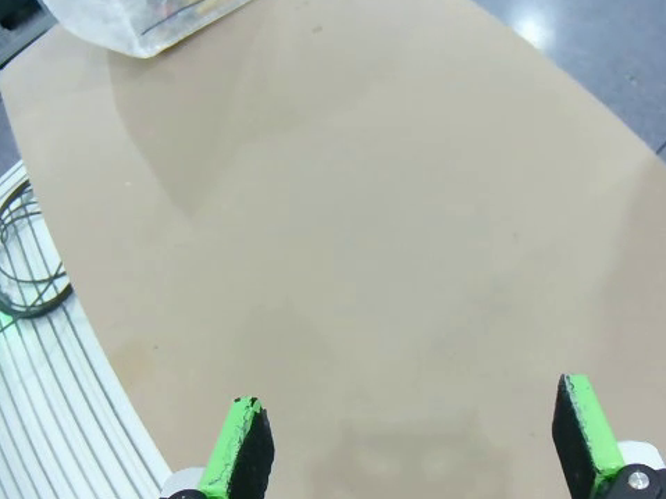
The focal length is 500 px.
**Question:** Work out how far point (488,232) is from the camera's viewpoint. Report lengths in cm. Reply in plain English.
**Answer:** Roughly 44.2 centimetres from the viewpoint.

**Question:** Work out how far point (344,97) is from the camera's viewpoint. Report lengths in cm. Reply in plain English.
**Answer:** Roughly 50.7 centimetres from the viewpoint.

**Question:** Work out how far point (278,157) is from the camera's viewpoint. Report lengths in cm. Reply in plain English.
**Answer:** Roughly 48.4 centimetres from the viewpoint.

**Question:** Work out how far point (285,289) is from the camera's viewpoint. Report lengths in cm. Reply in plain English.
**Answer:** Roughly 43.2 centimetres from the viewpoint.

